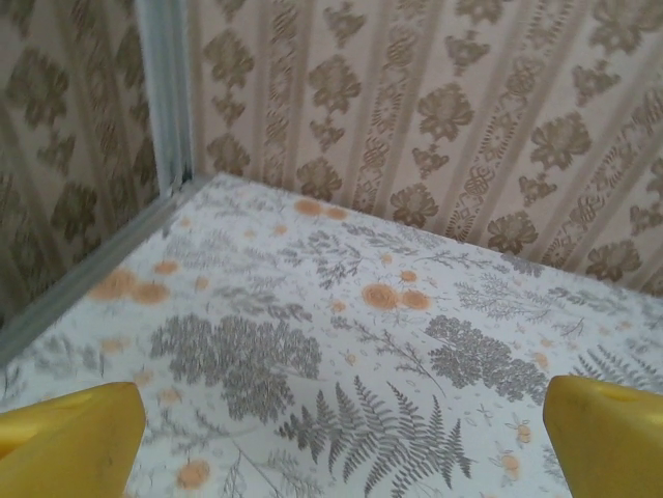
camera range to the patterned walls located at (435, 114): 50 cm
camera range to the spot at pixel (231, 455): 30 cm
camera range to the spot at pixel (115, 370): 33 cm
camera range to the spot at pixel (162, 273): 43 cm
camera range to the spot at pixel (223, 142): 59 cm
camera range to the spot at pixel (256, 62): 51 cm
